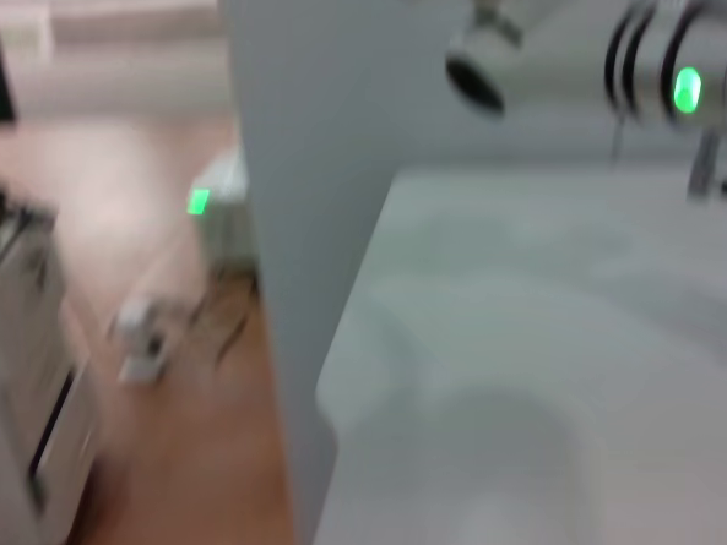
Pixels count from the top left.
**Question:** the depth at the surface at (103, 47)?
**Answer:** 501.4 centimetres

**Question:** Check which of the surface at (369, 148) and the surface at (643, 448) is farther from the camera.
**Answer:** the surface at (369, 148)

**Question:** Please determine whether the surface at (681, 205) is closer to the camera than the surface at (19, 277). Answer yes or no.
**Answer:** yes

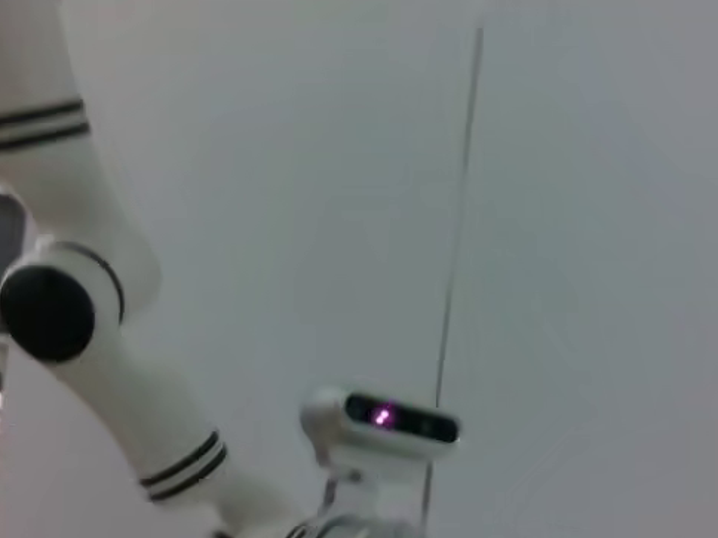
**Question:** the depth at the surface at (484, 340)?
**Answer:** 82.4 centimetres

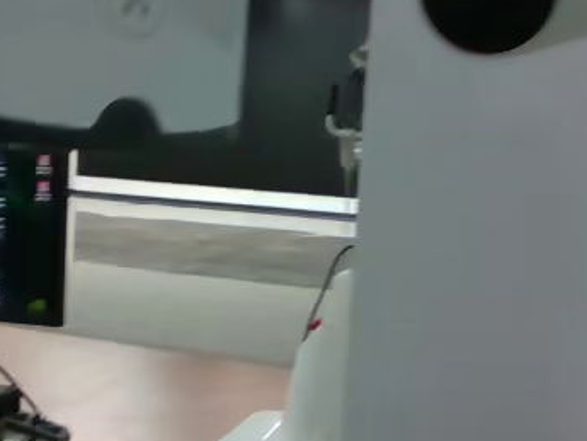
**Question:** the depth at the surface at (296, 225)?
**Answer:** 600.1 centimetres

